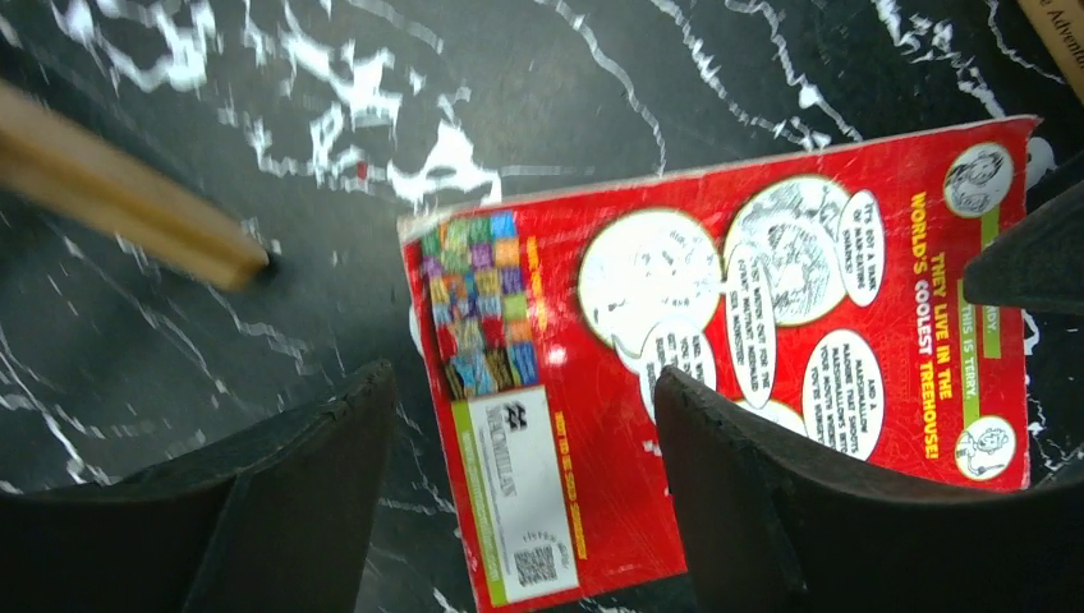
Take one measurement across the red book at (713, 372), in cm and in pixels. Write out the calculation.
Real size ≈ 19.6 cm
Endpoints: (437, 418), (1022, 322)
Size in pixels = √((1022 - 437)² + (418 - 322)²) = 593 px
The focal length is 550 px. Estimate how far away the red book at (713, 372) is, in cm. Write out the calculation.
Distance from the camera = focal length × real size / size in pixels = 550 × 19.6 / 593 = 18.2 cm
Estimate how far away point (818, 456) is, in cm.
8.5
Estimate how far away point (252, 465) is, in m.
0.080
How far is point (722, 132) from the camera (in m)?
0.184
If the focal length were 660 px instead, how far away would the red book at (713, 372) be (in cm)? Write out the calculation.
Distance from the camera = focal length × real size / size in pixels = 660 × 19.6 / 593 = 21.8 cm
